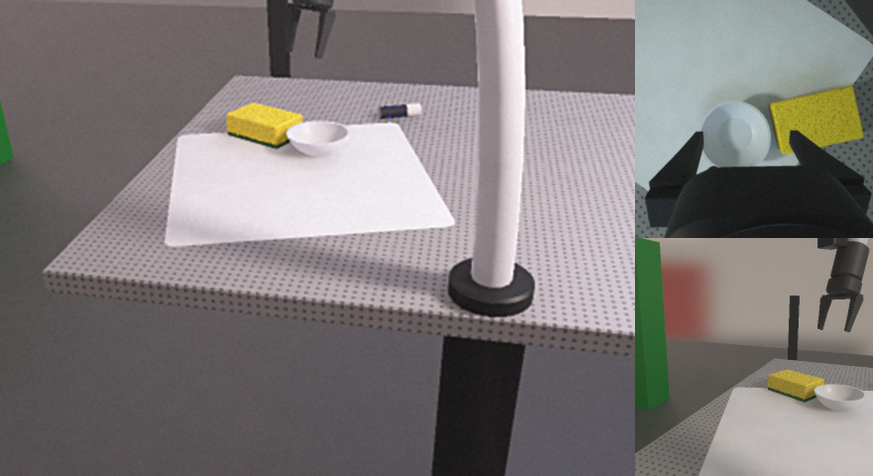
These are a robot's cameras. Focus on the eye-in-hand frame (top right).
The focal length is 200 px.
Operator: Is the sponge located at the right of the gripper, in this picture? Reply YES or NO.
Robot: YES
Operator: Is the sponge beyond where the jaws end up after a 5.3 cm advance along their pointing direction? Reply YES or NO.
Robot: YES
